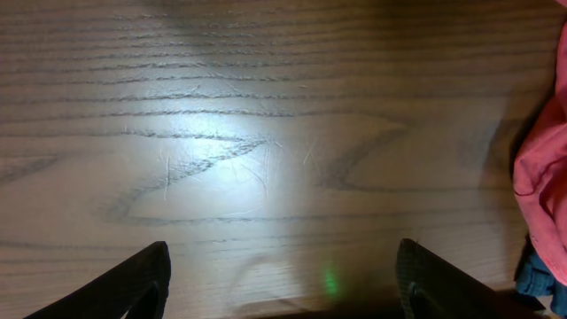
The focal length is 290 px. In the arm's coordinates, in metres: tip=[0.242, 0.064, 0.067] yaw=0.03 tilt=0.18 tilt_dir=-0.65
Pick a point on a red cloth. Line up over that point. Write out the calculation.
Red cloth: at (541, 168)
Where the gripper would land: (261, 146)
Error right in the image ~ 0.178 m
Error up in the image ~ -0.021 m
Image right, in the arm's axes = (cos(yaw), sin(yaw)) = (cos(0.03), sin(0.03)) = (1.000, 0.030)
Image up, in the arm's axes = (-sin(yaw), cos(yaw)) = (-0.030, 1.000)
Move = error right * image right + error up * image up = 0.178 * (1.000, 0.030) + (-0.021) * (-0.030, 1.000) = (0.179, -0.016) m
Goal = tip + move = (0.242, 0.064) + (0.179, -0.016) = (0.421, 0.048) m
Length of the move = sqrt(0.179**2 + (-0.016)**2) = 0.180 m
Lined up before the move (within 0.02 m)? 0.180 >= 0.02, so no
